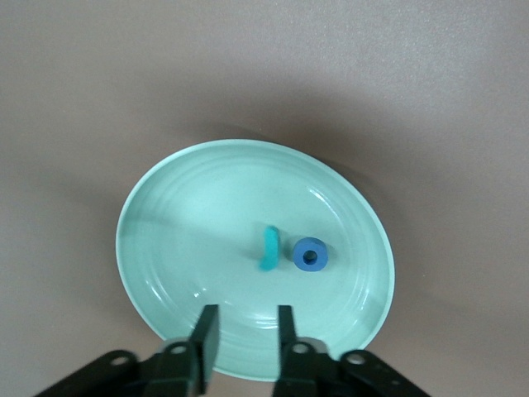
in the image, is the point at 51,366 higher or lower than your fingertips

lower

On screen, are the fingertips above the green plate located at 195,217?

no

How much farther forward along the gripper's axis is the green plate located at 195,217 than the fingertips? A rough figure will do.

roughly 8 centimetres

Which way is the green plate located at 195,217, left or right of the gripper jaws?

left

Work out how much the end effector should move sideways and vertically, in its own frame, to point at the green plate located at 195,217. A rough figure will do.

left by 4 centimetres, up by 4 centimetres

